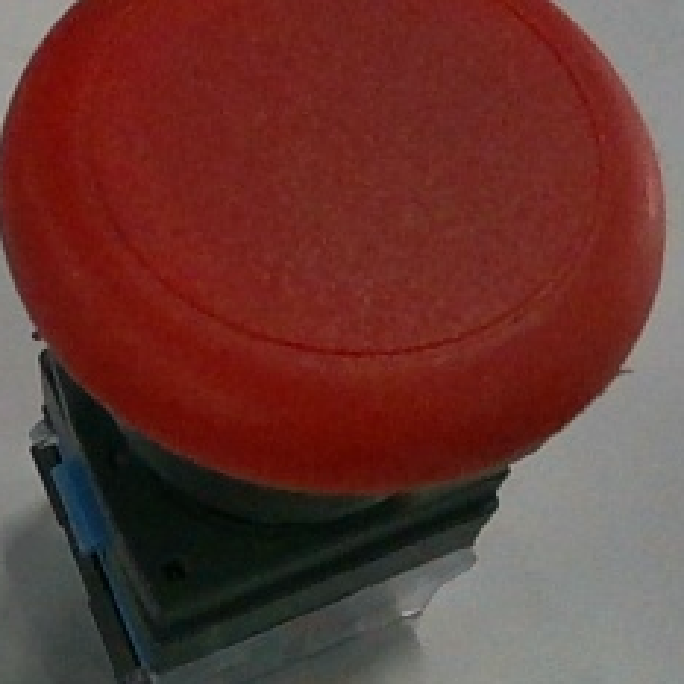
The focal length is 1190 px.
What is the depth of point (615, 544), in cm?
13.0
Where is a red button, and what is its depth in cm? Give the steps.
Location: (336, 204)
Edge pixels: (1, 205), (661, 205)
Size in pixels = 661 - 1 = 660 px
Physical size: about 3.9 cm
Distance from the camera = focal length * physical size / size in pixels = 1190 * 3.9 / 660 = 7.0 cm
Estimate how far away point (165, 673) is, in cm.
10.4
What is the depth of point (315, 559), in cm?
9.2
